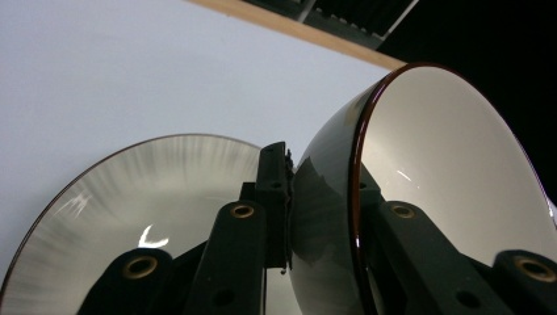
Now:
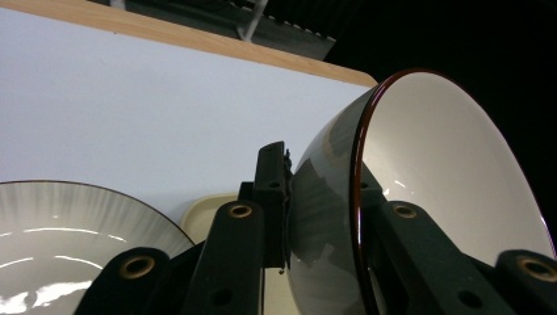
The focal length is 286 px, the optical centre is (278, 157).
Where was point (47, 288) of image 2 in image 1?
hidden
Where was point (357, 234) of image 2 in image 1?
on the gripper
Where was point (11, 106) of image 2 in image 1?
[168, 74]
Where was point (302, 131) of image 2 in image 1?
hidden
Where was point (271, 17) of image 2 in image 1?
[318, 9]
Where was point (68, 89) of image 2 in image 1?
[204, 63]
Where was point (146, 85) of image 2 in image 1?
[258, 66]
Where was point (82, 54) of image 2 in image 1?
[207, 33]
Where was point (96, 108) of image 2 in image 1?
[226, 82]
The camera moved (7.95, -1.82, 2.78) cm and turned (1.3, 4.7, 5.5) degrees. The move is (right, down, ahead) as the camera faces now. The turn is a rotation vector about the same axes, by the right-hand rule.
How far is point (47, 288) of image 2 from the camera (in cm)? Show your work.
Same point in image 1: hidden, so can't triangulate
Depth ≈ 15.5 cm
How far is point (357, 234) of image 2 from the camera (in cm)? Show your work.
Same point in image 1: it moves with the camera, so can't triangulate
Depth ≈ 7.0 cm
